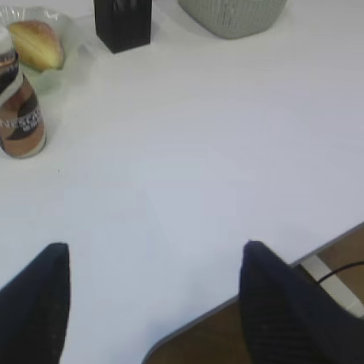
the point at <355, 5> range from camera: 82.9 cm
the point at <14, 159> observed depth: 50.5 cm
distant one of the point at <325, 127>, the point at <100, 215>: the point at <325, 127>
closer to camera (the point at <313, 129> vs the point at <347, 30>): the point at <313, 129>
